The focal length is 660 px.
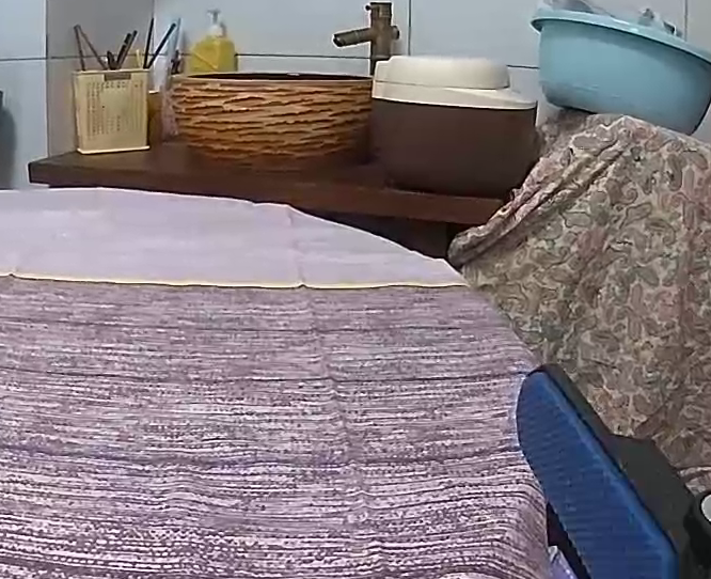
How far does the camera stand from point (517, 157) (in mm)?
895

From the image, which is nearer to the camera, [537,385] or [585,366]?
[537,385]

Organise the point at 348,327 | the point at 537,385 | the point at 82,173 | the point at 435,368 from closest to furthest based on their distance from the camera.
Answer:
the point at 537,385 → the point at 435,368 → the point at 348,327 → the point at 82,173

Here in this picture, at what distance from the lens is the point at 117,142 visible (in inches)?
45.09

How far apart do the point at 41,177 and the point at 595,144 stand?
2.981ft

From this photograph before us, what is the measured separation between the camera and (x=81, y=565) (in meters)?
0.23

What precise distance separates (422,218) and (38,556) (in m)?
0.75

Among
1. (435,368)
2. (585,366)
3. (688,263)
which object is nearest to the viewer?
(435,368)

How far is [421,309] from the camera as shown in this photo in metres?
0.52

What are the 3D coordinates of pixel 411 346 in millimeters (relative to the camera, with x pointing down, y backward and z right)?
(40, -456, 39)

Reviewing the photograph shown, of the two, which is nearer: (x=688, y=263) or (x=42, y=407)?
(x=42, y=407)

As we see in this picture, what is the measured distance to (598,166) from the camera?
849 mm

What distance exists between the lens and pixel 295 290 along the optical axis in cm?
53.9

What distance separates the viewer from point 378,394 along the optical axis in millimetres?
393

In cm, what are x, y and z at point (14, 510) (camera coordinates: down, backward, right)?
(10.3, -25.0, -14.4)

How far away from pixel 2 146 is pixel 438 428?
3.549ft

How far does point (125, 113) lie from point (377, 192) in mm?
540

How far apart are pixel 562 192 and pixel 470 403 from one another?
0.56 meters

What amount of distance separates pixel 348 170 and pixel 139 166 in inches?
13.58

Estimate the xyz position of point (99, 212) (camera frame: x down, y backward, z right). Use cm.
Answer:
(-8.4, -70.1, -28.9)

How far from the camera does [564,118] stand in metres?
1.01

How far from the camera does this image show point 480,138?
865 mm
